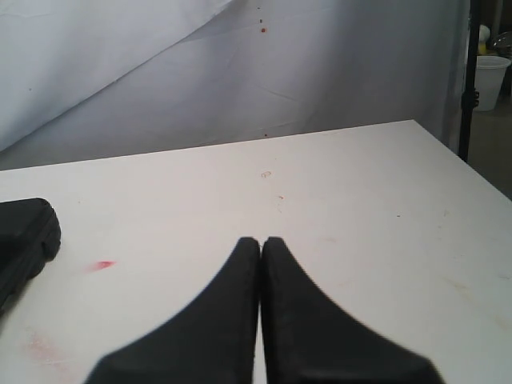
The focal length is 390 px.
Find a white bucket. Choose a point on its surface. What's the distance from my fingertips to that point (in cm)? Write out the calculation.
Where the fingertips would meet: pixel (260, 287), depth ~ 12.0 cm
White bucket: pixel (491, 67), depth ~ 241.6 cm
Ahead = object depth - fingertip depth = 241.6 - 12.0 = 229.6 cm
Right of the fingertips ~ 143.3 cm
Down from the fingertips ~ -69.4 cm
Distance = sqrt(ahead**2 + right**2 + down**2) = sqrt(229.6**2 + 143.3**2 + (-69.4)**2) = 279.4 cm
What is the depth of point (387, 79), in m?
0.947
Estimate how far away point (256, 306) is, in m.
0.095
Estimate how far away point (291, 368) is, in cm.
5.3
